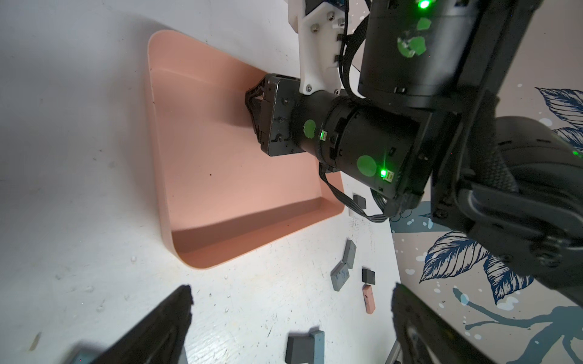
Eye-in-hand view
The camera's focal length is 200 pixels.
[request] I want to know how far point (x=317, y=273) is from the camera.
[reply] 32.0 centimeters
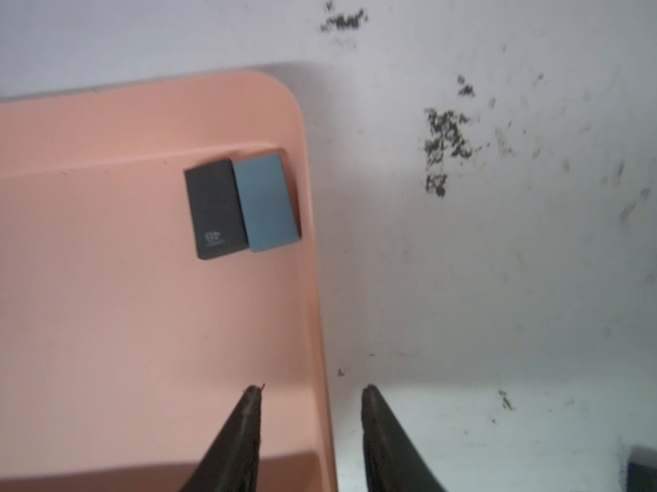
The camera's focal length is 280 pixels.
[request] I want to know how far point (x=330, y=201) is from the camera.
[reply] 14.9 centimeters
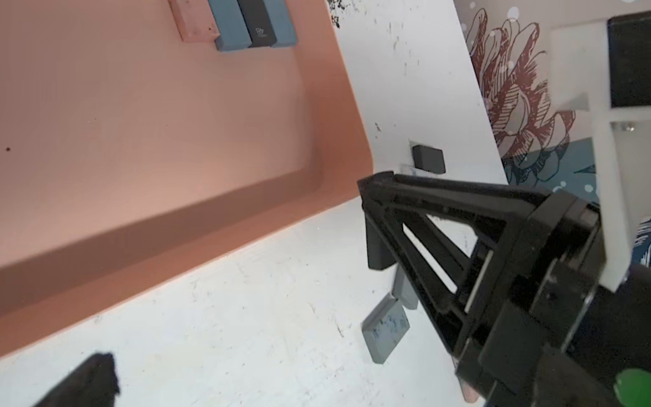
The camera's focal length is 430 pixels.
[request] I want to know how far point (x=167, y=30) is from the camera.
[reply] 25.9 centimeters
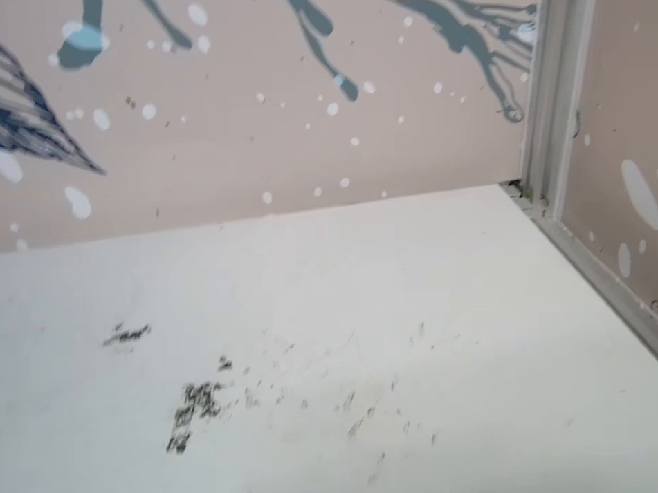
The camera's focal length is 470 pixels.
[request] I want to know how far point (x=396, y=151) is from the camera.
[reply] 49.5 centimeters
